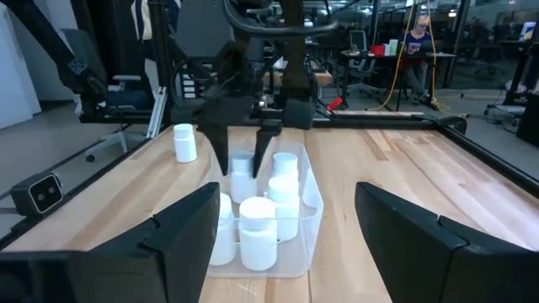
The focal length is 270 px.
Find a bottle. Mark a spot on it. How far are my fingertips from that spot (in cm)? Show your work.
Where the fingertips would meet: at (295, 198), depth ≈ 10.9 cm
Bottle: at (184, 135), depth ≈ 52.2 cm
Ahead = object depth - fingertip depth = 52.2 - 10.9 = 41.3 cm
Right of the fingertips ≈ -17.2 cm
Down from the fingertips ≈ -4.9 cm
Total distance = √(ahead² + right² + down²) = √(41.3² + (-17.2)² + (-4.9)²) = 45.0 cm
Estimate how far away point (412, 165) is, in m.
0.523
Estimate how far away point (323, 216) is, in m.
0.378
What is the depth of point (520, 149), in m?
2.386
